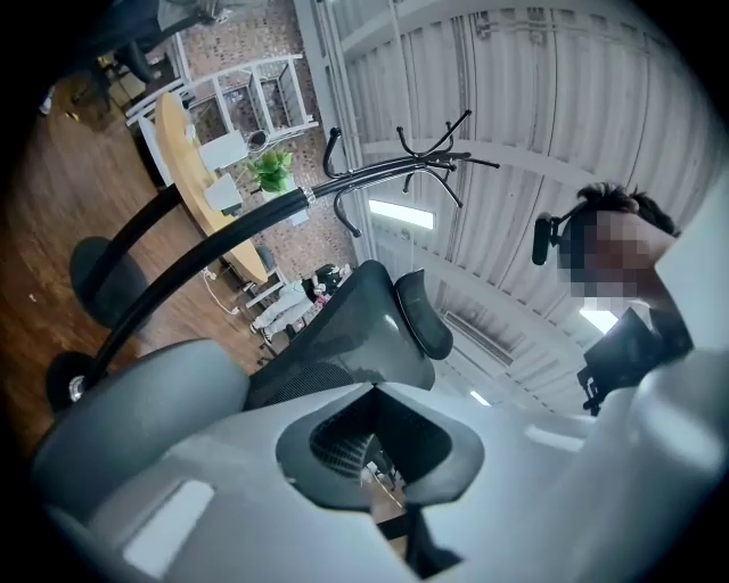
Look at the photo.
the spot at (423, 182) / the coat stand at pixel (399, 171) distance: 209cm
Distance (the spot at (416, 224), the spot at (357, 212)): 153cm
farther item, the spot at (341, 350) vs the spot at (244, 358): the spot at (244, 358)
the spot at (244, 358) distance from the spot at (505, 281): 309cm
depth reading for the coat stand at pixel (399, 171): 42cm
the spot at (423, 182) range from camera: 204cm
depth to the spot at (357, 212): 303cm
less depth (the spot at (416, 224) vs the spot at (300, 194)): the spot at (300, 194)
